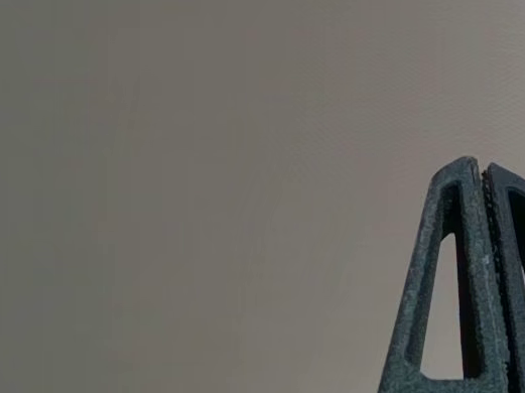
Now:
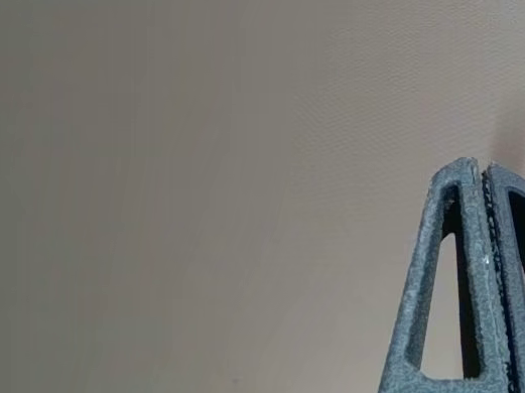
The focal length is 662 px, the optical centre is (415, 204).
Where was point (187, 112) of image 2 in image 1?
[432, 104]
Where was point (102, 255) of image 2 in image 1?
[310, 247]
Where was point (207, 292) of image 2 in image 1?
[402, 285]
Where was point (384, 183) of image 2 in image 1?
out of view
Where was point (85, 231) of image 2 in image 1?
[300, 223]
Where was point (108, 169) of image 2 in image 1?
[339, 161]
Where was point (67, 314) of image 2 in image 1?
[260, 307]
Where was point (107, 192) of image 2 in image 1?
[332, 185]
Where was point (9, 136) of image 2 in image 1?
[252, 128]
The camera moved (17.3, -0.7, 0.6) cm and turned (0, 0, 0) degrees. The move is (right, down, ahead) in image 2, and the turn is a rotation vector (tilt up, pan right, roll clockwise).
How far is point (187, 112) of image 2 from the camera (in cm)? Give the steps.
Match in image 1: (432, 104)
Lens distortion: small
Without the rotation = (432, 104) rotated by (0, 0, 0) degrees = (432, 104)
Shift in x = 432 − 187 = 245 px
Pixels from centre = 432 − 415 = 17 px
Depth = (focal length × move right − pixels from centre × move ahead) / shift = (662 × 17.3 − 17 × 0.6) / 245 = (11452.6 − 10.2) / 245 = 11442.4 / 245 = 46.7 cm
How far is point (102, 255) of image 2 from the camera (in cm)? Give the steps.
Match in image 1: (310, 247)
Lens distortion: small
Without the rotation = (310, 247) rotated by (0, 0, 0) degrees = (310, 247)
Shift in x = 310 − 102 = 208 px
Pixels from centre = 310 − 415 = -105 px
Depth = (focal length × move right − pixels from centre × move ahead) / shift = (662 × 17.3 − (-105) × 0.6) / 208 = (11452.6 − (-63)) / 208 = 11515.6 / 208 = 55.4 cm
